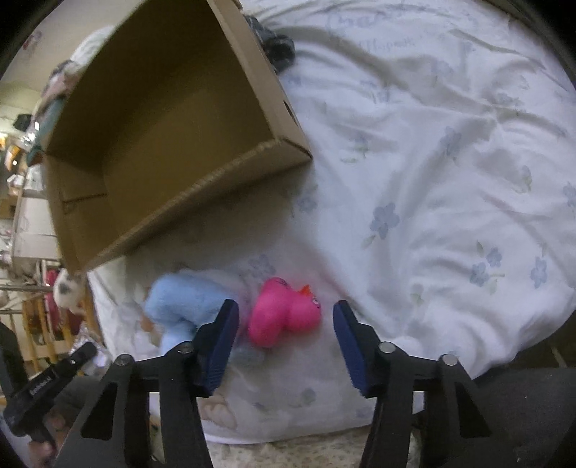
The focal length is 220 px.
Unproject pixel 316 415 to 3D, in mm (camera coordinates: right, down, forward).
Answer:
(25, 138, 145)

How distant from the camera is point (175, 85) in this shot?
172mm

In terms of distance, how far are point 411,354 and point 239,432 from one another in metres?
0.196

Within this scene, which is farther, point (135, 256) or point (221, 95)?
point (135, 256)

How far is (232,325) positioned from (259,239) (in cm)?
8.2

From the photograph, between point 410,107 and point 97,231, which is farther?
point 97,231

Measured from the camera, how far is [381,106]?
0.140 meters

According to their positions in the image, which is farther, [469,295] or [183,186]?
[183,186]

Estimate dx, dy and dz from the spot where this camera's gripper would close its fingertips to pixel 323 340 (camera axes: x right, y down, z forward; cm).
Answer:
(2.5, 2.9, 1.8)

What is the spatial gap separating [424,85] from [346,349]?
0.202 meters

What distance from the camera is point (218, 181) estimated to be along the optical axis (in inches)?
3.97

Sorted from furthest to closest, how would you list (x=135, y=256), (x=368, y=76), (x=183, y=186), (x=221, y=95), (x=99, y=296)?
(x=99, y=296), (x=135, y=256), (x=183, y=186), (x=221, y=95), (x=368, y=76)

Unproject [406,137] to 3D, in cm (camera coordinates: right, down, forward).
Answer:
(8.8, -8.1, 12.9)

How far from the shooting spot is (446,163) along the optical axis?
4.58 inches

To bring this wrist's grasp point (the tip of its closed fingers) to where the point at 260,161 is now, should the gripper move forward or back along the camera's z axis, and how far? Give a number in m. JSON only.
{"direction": "back", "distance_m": 0.029}

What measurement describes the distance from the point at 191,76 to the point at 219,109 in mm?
65

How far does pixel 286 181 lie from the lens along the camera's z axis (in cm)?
16.9

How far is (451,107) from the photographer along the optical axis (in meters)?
0.107

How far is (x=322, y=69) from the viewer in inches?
6.36

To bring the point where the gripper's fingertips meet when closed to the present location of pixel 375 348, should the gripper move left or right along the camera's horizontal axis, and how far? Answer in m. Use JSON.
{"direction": "right", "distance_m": 0.034}

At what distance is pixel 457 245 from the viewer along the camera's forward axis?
0.117m

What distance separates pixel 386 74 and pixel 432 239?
0.149m

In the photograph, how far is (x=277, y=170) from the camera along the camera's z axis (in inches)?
5.94

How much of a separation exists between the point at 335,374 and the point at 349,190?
0.441ft

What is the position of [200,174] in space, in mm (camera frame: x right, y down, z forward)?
(-82, -72, 192)

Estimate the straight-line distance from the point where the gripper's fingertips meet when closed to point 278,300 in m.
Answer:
0.009

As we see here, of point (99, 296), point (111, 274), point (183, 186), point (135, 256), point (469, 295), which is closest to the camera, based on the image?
point (469, 295)
